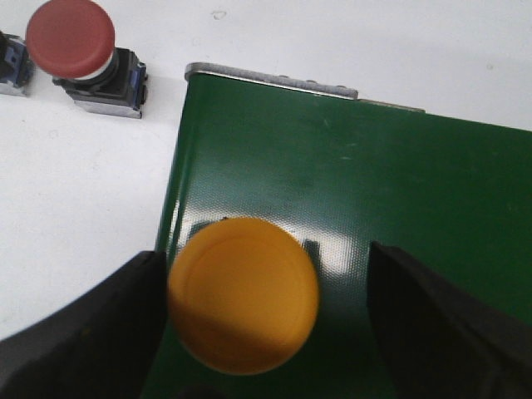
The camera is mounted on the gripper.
The yellow button @ (243, 282) measures 0.042 m across.
Of the two, the red button @ (69, 32) and the yellow button @ (243, 282), the farther is the red button.
